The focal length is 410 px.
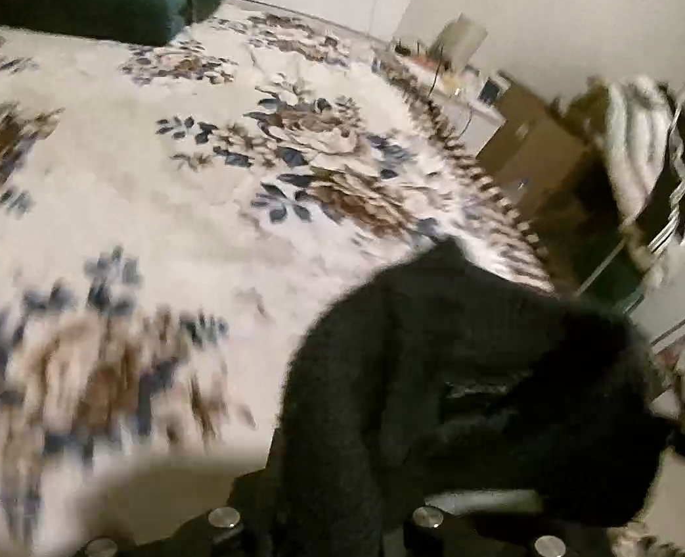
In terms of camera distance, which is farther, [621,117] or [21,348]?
[621,117]

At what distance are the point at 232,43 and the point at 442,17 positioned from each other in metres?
0.996

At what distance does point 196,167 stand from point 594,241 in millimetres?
1687

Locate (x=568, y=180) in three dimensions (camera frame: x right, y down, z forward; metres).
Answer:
(1.006, -0.464, 1.558)

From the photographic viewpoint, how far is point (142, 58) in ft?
1.737

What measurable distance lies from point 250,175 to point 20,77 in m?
0.401

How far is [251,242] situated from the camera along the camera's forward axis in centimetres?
38.1

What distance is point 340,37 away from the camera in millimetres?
999

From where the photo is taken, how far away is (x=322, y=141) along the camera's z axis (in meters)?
0.562

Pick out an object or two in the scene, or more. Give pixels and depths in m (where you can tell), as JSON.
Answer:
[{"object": "small black knit sweater", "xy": [449, 361]}, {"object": "flowered blanket", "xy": [54, 216], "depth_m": 0.297}, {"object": "cardboard box", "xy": [534, 150], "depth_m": 1.426}]

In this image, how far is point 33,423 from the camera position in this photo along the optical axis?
0.645 feet

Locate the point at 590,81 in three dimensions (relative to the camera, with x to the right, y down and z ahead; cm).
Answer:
(111.7, -92.5, 140.0)

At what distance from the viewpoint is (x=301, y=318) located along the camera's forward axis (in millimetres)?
350

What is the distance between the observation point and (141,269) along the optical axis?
309 mm

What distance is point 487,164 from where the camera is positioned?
1572 mm

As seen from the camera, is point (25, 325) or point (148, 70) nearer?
point (25, 325)

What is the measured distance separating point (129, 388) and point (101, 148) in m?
0.282

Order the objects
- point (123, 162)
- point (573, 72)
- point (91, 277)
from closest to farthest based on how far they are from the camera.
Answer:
point (91, 277), point (123, 162), point (573, 72)
